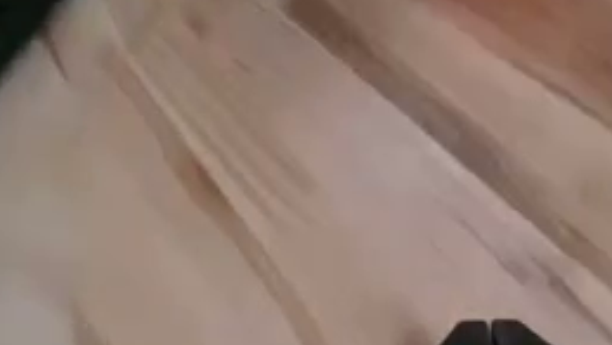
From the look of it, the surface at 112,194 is forty-five centimetres from the camera.
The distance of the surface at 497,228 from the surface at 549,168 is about three centimetres.
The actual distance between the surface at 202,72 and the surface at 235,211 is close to ten centimetres.
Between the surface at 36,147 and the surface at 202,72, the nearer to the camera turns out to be the surface at 202,72.
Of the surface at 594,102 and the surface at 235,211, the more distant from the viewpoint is the surface at 235,211.
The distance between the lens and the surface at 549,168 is twenty-seven centimetres.
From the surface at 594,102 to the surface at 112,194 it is twenty-eight centimetres.
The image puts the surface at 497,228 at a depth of twenty-eight centimetres.
